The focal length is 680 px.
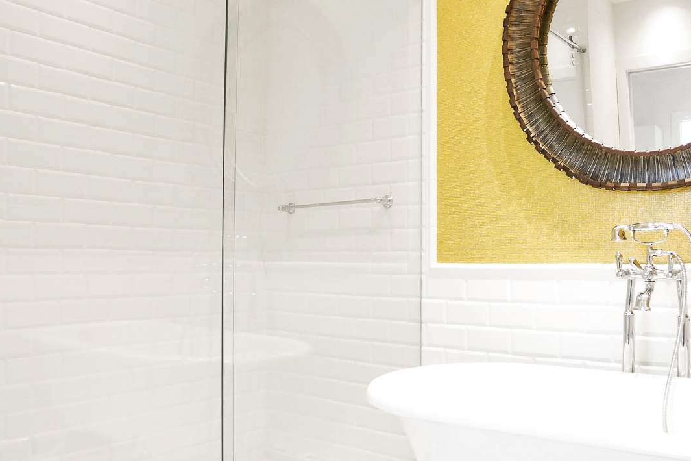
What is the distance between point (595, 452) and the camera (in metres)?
1.43

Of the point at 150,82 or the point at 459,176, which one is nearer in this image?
the point at 150,82

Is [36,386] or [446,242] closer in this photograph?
[36,386]

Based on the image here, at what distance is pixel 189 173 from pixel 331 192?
57 centimetres

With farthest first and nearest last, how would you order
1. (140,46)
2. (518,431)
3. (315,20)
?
(315,20) → (140,46) → (518,431)

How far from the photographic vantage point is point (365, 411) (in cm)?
253

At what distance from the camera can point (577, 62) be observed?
241 cm

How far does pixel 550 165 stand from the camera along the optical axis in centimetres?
247

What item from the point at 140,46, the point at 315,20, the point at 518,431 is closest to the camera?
the point at 518,431

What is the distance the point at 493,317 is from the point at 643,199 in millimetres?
723

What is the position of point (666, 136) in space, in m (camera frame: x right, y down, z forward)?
(1.07, -0.32, 2.18)

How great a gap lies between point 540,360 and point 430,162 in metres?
0.92

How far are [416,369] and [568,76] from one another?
3.92ft

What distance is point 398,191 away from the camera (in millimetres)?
2757

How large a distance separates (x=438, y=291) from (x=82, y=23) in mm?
1593

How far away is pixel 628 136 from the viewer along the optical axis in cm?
226

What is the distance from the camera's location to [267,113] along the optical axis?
2.21 metres

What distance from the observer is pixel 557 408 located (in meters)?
2.11

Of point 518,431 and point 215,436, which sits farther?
point 215,436

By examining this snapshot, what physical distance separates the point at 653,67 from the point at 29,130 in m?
1.89

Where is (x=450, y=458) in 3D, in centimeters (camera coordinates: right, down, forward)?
(26, 57, 168)

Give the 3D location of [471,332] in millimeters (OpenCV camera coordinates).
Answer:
(500, 401, 2650)

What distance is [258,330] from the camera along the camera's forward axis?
2166 mm
